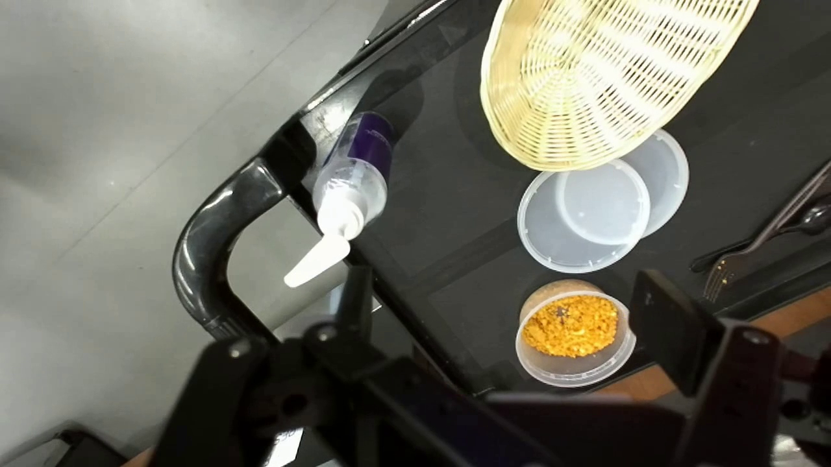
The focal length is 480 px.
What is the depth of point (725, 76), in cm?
40.5
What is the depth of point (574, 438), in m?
0.084
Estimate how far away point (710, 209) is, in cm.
45.9
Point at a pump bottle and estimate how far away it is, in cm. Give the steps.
Pixel: (354, 169)
Endpoints: (311, 193), (380, 214)
Apparent size = sqrt((380 - 311)^2 + (214 - 193)^2) = 72 px
Actual size: about 4.5 cm
Depth = focal length * actual size / apparent size = 480 * 4.5 / 72 = 30.0 cm
